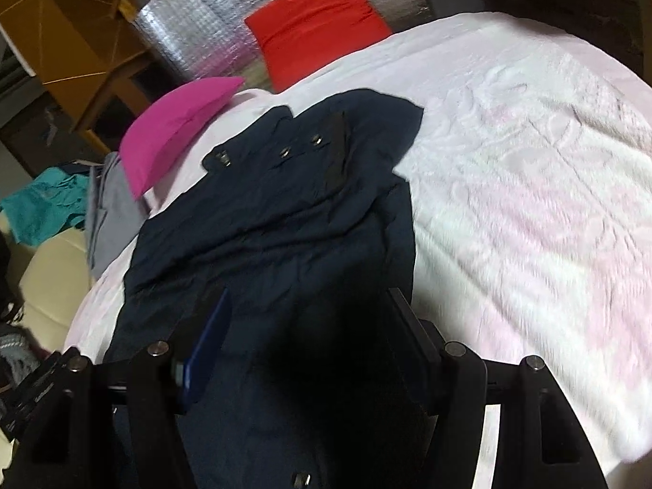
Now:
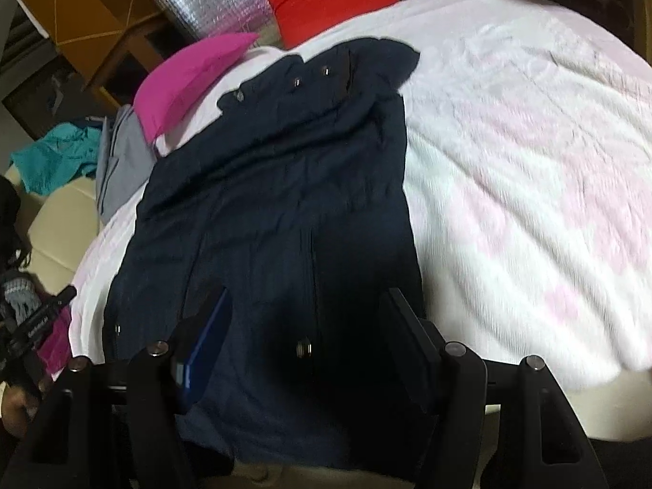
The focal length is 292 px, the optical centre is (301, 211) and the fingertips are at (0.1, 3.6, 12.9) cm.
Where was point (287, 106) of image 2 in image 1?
[274, 189]
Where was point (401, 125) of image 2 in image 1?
[408, 230]
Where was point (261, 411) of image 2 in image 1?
out of view
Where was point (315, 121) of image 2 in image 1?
[306, 210]
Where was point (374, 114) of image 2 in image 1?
[376, 208]
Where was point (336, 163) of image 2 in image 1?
[333, 272]
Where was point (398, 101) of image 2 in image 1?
[404, 190]
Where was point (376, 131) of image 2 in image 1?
[378, 231]
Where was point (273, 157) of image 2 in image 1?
[260, 250]
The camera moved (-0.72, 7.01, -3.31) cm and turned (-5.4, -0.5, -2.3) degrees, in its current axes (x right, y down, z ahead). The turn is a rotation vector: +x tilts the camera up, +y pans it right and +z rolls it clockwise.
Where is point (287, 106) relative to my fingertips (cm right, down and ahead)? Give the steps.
In image 1: (274, 189)
Lens distortion: too large to triangulate
Depth ≈ 32.5 cm
Right of the camera ≈ -1.6 cm
Down from the camera ≈ -12.2 cm
From the fingertips = (right, down, depth) - fingertips = (-1.6, -12.2, 32.5) - (0.1, 3.6, 12.9) = (-1.7, -15.8, 19.6) cm
Between the fingers? no
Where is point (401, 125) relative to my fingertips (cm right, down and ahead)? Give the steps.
In image 1: (408, 230)
Lens distortion: too large to triangulate
Depth ≈ 23.3 cm
Right of the camera ≈ 8.5 cm
Down from the camera ≈ -7.3 cm
From the fingertips = (right, down, depth) - fingertips = (8.5, -7.3, 23.3) - (0.1, 3.6, 12.9) = (8.4, -10.9, 10.4) cm
Between the fingers? no
